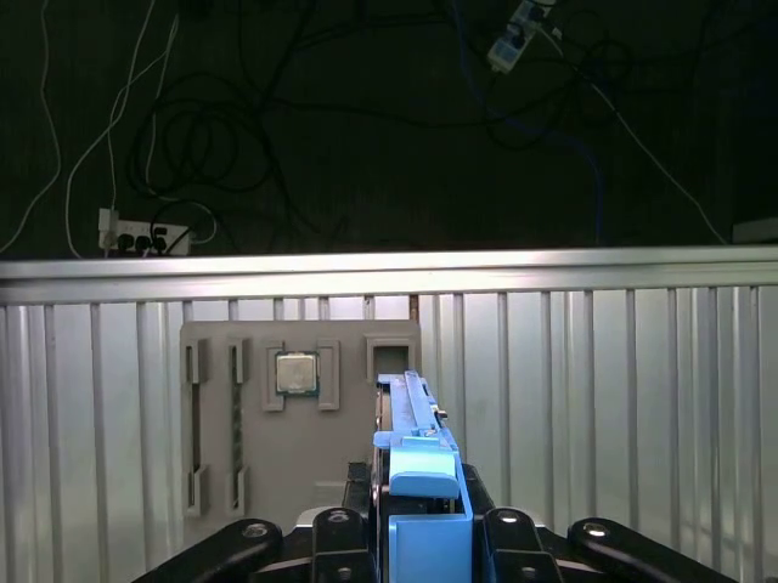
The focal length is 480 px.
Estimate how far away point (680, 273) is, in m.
0.44
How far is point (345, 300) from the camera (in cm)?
42.6
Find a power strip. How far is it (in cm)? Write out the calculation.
Location: (128, 237)
Opposite edges: (99, 228), (190, 246)
Apparent size = sqrt((190 - 99)**2 + (246 - 228)**2) = 93 px
Actual size ~ 22.7 cm
Distance from the camera = focal length * actual size / apparent size = 480 * 22.7 / 93 = 117.2 cm
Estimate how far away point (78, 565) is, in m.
0.42
